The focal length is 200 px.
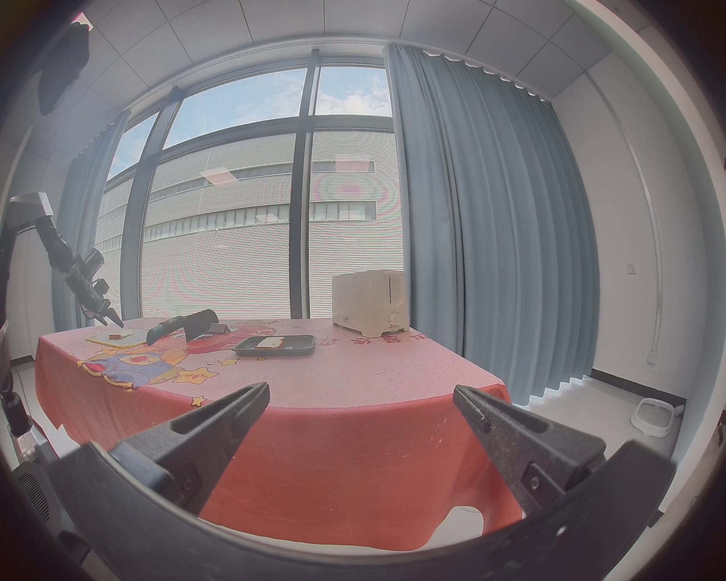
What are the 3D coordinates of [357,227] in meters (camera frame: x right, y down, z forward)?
(-0.018, -0.360, 1.091)

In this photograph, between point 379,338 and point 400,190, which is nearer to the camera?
point 379,338

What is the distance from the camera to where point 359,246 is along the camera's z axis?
1.095 metres

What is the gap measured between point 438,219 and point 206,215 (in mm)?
1416

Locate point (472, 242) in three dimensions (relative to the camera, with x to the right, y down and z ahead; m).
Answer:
(0.588, -0.256, 0.937)

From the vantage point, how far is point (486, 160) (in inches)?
36.85

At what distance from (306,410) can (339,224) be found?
1.038 m

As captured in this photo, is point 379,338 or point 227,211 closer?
point 379,338

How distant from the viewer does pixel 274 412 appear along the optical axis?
0.171 metres

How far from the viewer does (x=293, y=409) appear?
177 millimetres

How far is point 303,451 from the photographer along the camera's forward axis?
0.167m

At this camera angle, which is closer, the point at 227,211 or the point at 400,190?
the point at 400,190

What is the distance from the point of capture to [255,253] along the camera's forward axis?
3.549 ft

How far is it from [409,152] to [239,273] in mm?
1187

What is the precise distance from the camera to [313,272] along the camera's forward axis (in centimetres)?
108.9

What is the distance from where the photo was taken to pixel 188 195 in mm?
1046

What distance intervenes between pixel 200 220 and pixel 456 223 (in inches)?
62.20

